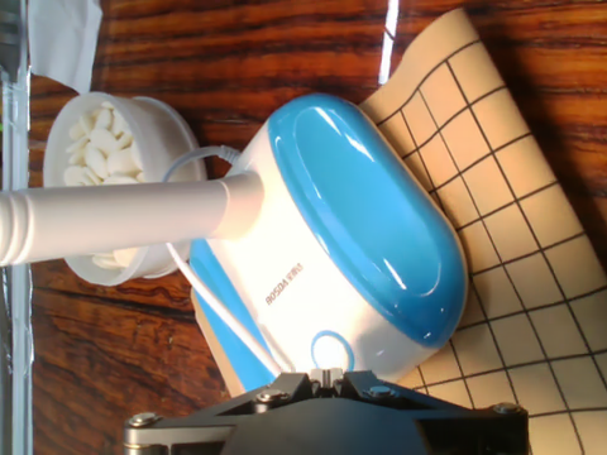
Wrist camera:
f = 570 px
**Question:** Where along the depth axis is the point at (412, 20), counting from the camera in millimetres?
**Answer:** 287

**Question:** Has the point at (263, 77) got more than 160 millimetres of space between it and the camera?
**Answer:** Yes

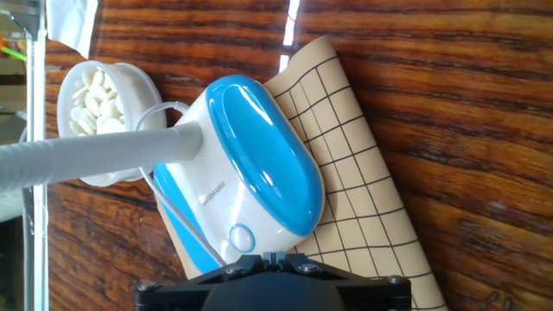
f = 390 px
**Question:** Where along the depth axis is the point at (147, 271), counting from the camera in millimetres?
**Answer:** 469

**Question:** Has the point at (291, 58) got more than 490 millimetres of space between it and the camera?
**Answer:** No

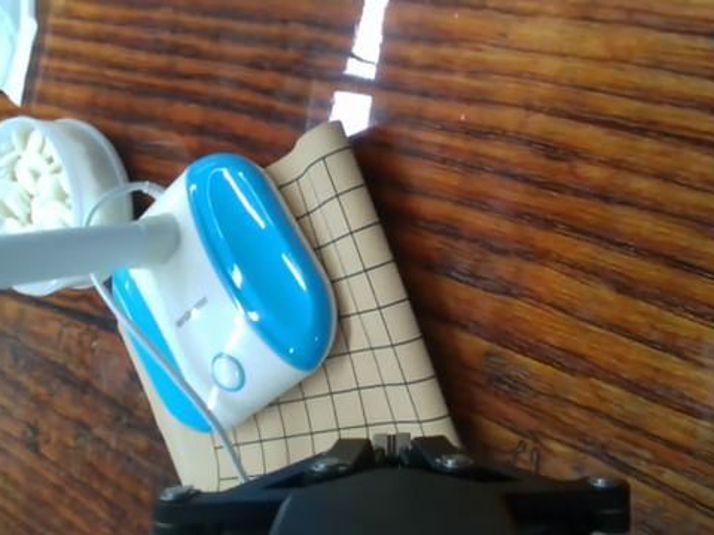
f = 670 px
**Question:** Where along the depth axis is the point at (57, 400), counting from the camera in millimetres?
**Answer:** 612

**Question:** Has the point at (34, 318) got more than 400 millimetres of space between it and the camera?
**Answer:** Yes

